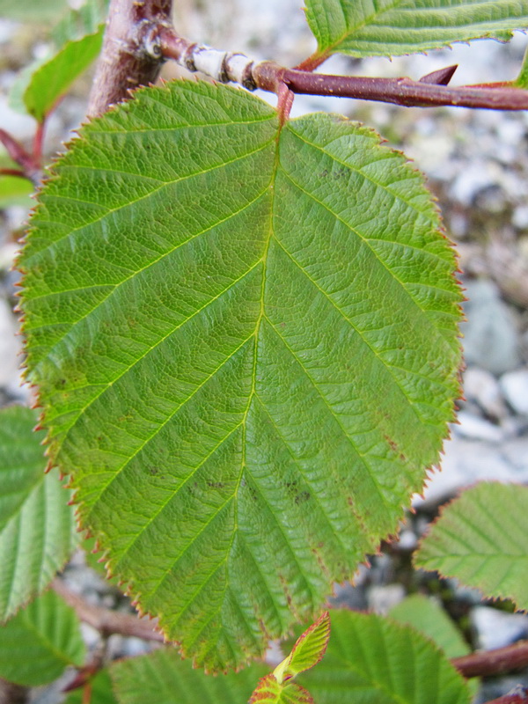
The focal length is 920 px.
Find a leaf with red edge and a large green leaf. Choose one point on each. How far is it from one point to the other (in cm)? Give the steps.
Leaf with red edge: at (305, 649), depth ≈ 10.0 cm
Large green leaf: at (236, 355), depth ≈ 10.8 cm
Difference in the image plane ≈ 3.3 cm
Depth difference = 10.8 - 10.0 = 0.8 cm
Distance = √(difference in the image plane² + depth difference²) = √(3.3² + 0.8²) = 3.4 cm
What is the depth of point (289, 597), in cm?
11.0
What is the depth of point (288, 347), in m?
0.11
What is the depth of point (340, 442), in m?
0.11
